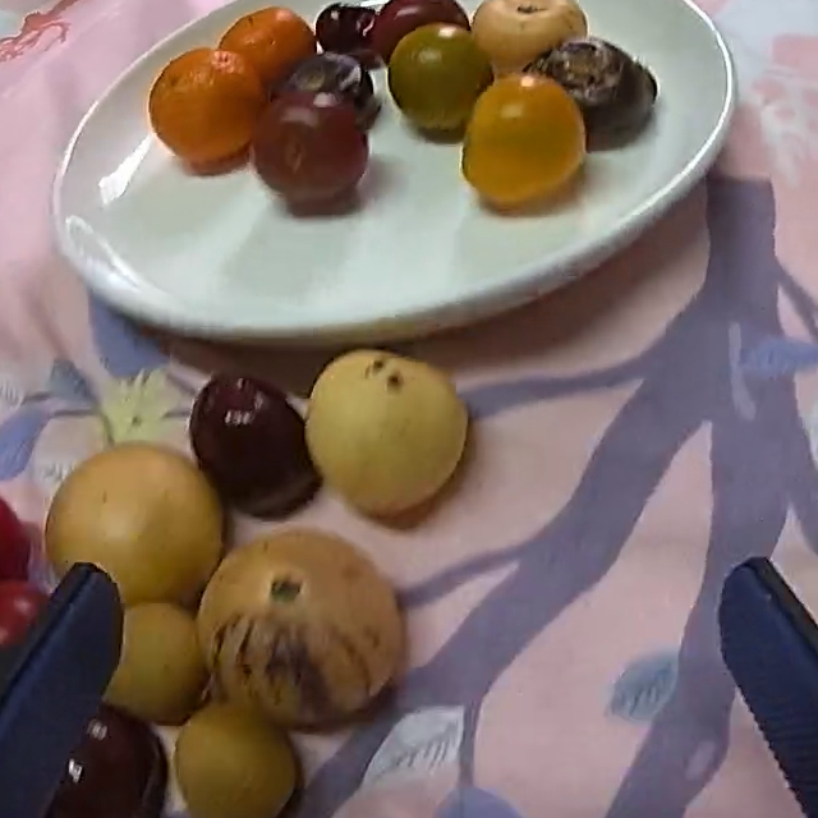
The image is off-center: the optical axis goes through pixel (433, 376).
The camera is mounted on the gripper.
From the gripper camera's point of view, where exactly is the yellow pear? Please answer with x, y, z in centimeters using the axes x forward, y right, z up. (17.3, -0.9, -1.7)
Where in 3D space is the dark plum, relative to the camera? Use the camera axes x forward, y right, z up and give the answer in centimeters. (19.0, -4.3, -2.3)
